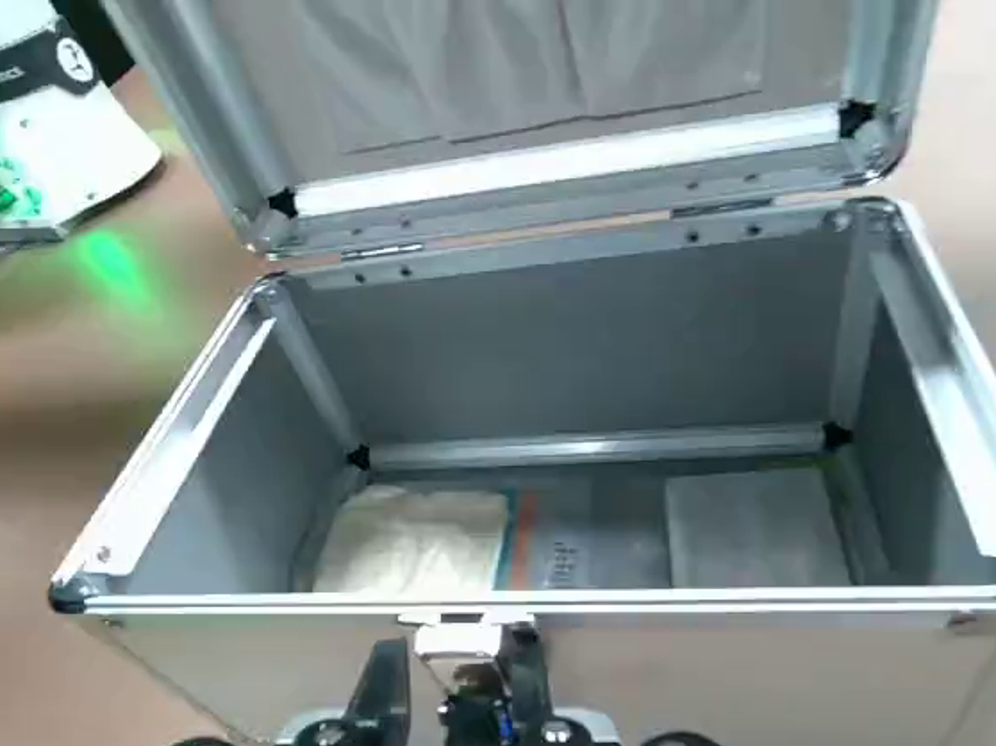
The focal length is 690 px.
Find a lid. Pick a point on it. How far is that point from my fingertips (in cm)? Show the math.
Where the fingertips would meet: pixel (462, 673), depth ≈ 15.6 cm
Lid: pixel (345, 124), depth ≈ 28.0 cm
Ahead = object depth − fingertip depth = 28.0 − 15.6 = 12.4 cm
Right of the fingertips ≈ -5.4 cm
Down from the fingertips ≈ -18.0 cm
Total distance = √(ahead² + right² + down²) = √(12.4² + (-5.4)² + (-18.0)²) = 22.5 cm
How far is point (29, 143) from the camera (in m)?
0.636
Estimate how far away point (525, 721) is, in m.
0.115
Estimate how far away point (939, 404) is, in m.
0.183
